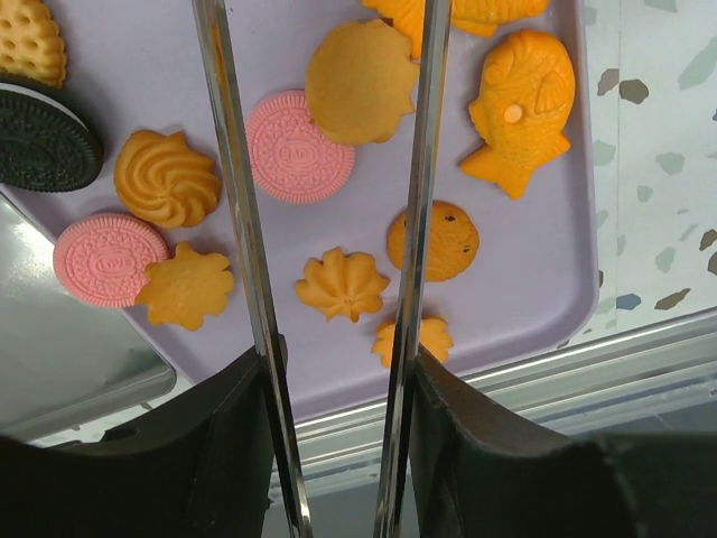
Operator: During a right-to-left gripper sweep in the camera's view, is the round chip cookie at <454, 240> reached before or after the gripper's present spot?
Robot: Before
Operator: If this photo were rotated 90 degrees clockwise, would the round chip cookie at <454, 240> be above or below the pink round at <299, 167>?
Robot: Below
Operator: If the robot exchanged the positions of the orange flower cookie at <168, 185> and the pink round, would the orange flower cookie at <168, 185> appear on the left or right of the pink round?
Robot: Right
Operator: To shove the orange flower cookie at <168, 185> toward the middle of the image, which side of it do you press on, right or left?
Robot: Left
